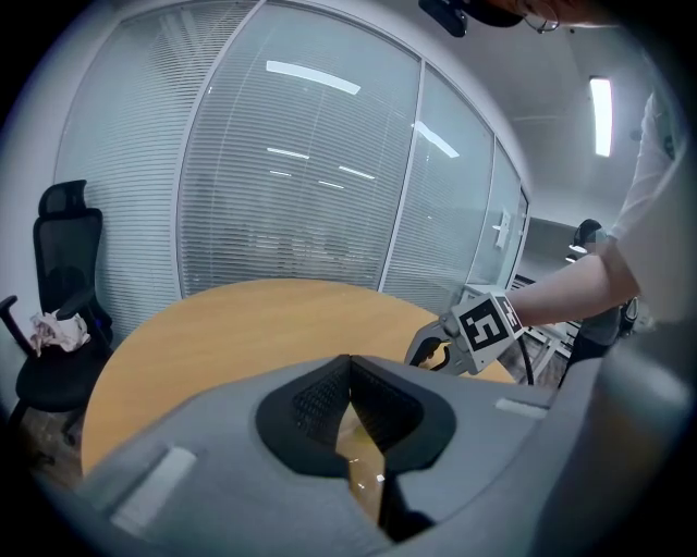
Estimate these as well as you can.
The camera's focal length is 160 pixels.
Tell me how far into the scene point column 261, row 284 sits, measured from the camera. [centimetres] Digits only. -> 62.1
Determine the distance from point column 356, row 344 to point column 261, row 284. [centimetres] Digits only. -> 45.5
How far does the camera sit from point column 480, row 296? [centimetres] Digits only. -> 17.3
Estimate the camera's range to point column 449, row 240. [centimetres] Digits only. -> 117.1
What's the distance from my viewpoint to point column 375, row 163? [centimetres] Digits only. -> 76.5
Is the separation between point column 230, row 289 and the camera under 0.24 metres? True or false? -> false
